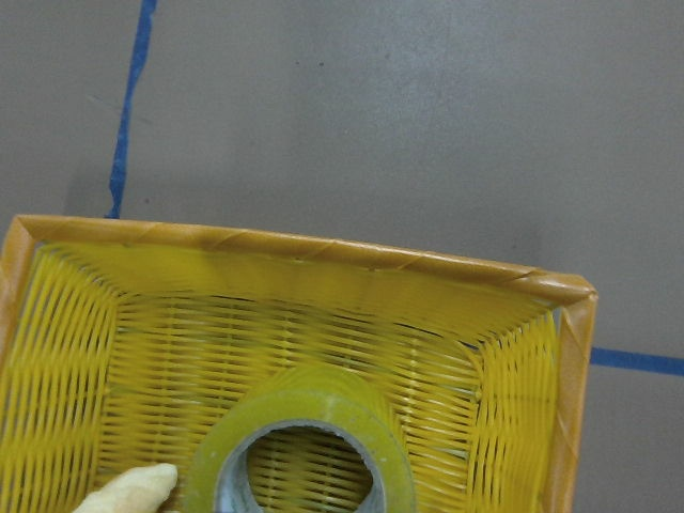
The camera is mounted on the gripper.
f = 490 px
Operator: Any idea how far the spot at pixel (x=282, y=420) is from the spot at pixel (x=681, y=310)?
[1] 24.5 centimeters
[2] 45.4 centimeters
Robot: 1
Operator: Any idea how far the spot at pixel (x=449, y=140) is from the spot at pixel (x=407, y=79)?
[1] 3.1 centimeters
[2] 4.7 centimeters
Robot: 2
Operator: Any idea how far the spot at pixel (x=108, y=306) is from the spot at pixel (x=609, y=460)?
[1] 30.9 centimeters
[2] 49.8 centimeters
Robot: 1
